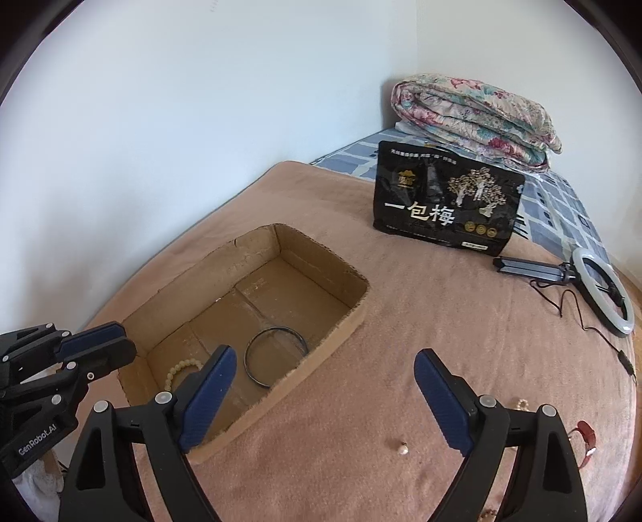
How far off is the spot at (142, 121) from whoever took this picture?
Roughly 258 millimeters from the viewpoint.
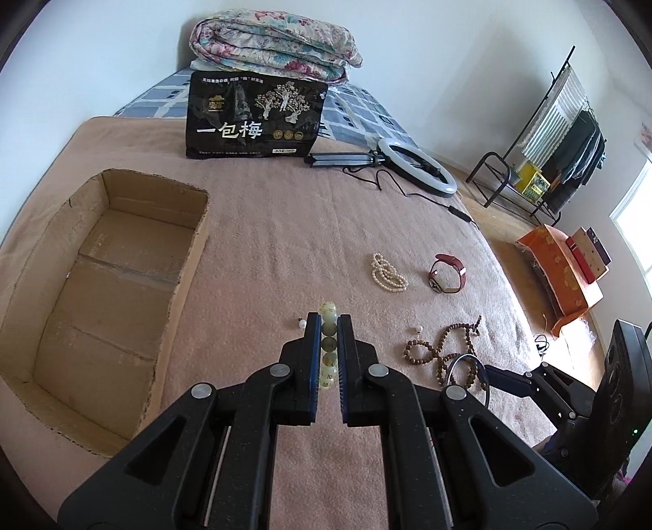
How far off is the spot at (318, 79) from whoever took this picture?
Roughly 888 millimeters from the viewpoint.
